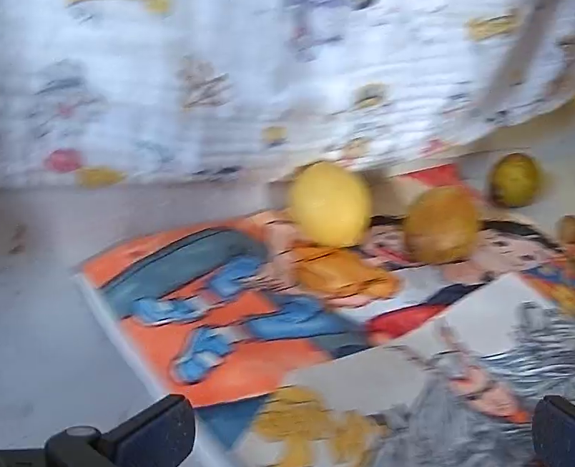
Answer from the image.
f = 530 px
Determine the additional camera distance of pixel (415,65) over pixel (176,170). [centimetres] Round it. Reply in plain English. Relative to the camera, pixel (415,65) is deeper than pixel (176,170) by 5 centimeters.
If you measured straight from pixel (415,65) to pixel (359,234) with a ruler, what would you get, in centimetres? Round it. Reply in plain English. Measured in 3D, the distance from pixel (415,65) to pixel (359,234) is 13 centimeters.
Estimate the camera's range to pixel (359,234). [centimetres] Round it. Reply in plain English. From the look of it, pixel (359,234) is 37 centimeters from the camera.
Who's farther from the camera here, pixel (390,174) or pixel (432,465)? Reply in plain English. Between pixel (390,174) and pixel (432,465), the one lying at greater depth is pixel (390,174).
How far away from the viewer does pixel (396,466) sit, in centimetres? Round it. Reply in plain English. Seen from the camera, pixel (396,466) lies at a depth of 20 centimeters.
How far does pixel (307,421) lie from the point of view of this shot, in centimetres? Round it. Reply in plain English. Pixel (307,421) has a depth from the camera of 21 centimeters.
